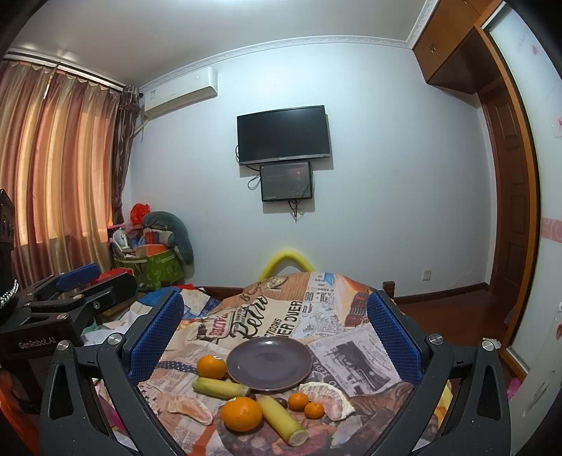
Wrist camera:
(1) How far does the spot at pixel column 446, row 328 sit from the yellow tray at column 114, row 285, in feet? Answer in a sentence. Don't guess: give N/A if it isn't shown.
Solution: N/A
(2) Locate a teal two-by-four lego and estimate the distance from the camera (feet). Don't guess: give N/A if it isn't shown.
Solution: N/A
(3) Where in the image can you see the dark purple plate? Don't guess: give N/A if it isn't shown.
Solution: column 269, row 363
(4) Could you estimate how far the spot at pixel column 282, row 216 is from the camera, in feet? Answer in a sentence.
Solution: Judging by eye, the spot at pixel column 282, row 216 is 5.7 feet from the camera.
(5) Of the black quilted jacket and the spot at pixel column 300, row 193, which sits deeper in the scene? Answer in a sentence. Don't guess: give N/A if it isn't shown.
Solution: N/A
